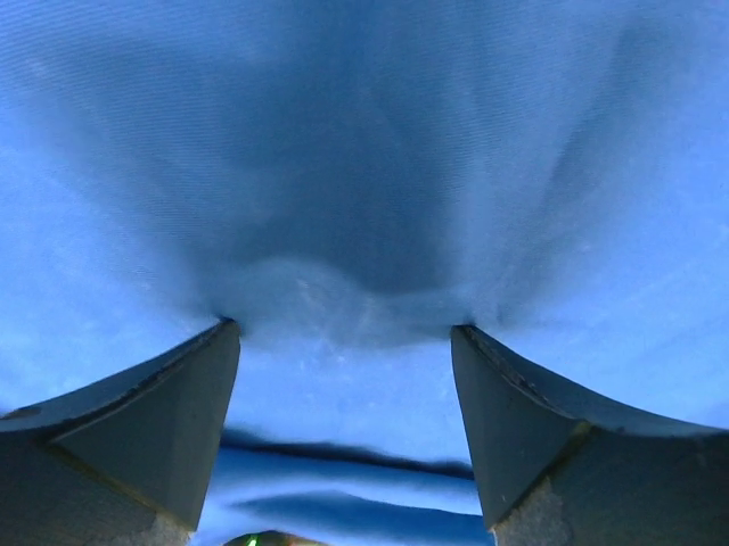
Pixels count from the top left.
[INFO] foreground pick, the point at (580, 165) vs the point at (259, 356): point at (580, 165)
[INFO] camera-to-point at (441, 388) distance (millimetres): 171
[INFO] depth reading for the point at (588, 132) (millimetres): 85
[INFO] viewer distance to the point at (234, 265) (millimetres): 119
[INFO] line length the point at (234, 265) to the point at (259, 356) (millimetres): 48
[INFO] the point at (117, 455) range from camera (millimetres): 76
[INFO] depth of the point at (146, 139) (millimetres): 88
[INFO] distance from the point at (146, 139) to the point at (588, 132) (millimetres): 86
